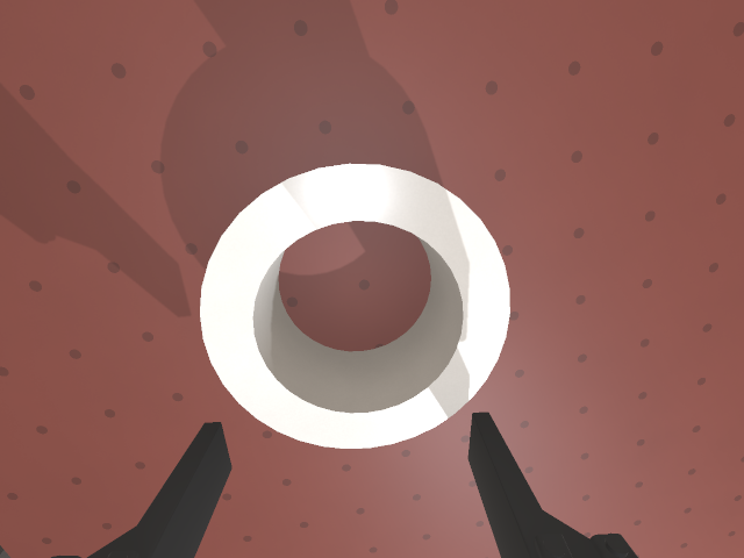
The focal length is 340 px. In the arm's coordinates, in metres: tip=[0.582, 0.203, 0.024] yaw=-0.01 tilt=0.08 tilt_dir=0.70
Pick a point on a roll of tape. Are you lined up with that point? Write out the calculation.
Roll of tape: at (355, 381)
Spot straight below the gripper: (348, 429)
Error right in the image ≈ 0.004 m
Error up in the image ≈ 0.008 m
Image right, in the arm's axes = (cos(yaw), sin(yaw)) = (cos(-0.01), sin(-0.01)) = (1.000, -0.010)
Image up, in the arm's axes = (-sin(yaw), cos(yaw)) = (0.010, 1.000)
Move = error right × image right + error up × image up = 0.004 × (1.000, -0.010) + 0.008 × (0.010, 1.000) = (0.004, 0.008) m
Goal = tip + move = (0.582, 0.203) + (0.004, 0.008) = (0.586, 0.211) m
Distance to move = √(0.004² + 0.008²) = 0.009 m
Lined up (within 0.02 m)? 0.009 < 0.02, so yes
